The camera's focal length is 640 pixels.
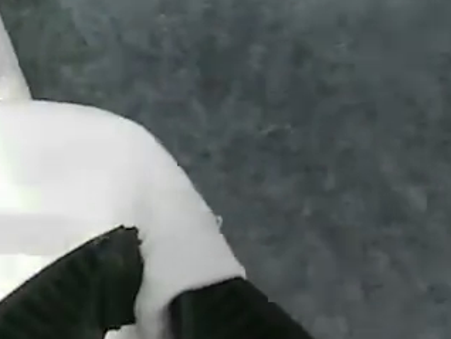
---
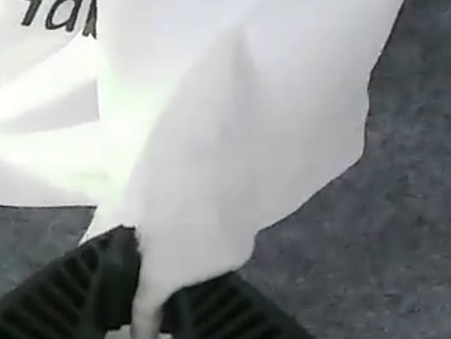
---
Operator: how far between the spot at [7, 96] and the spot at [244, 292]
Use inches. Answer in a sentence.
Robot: The distance from the spot at [7, 96] to the spot at [244, 292] is 3.7 inches.
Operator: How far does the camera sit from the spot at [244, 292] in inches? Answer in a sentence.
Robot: The spot at [244, 292] sits 4.5 inches from the camera.
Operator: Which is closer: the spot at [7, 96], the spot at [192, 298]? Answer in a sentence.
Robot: Of the spot at [192, 298] and the spot at [7, 96], the one nearer the lens is the spot at [192, 298].
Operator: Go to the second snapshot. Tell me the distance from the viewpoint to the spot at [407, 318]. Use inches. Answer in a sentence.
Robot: The distance between the lens and the spot at [407, 318] is 10.0 inches.
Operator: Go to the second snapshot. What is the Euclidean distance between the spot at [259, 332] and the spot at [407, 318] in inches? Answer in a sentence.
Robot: The vector from the spot at [259, 332] to the spot at [407, 318] has a length of 6.6 inches.
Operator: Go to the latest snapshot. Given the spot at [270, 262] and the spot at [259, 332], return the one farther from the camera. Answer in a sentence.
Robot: Given the spot at [270, 262] and the spot at [259, 332], the farther one from the lens is the spot at [270, 262].
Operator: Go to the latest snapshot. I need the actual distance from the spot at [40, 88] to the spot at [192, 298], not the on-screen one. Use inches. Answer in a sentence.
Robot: The distance separating the spot at [40, 88] and the spot at [192, 298] is roughly 3.4 inches.
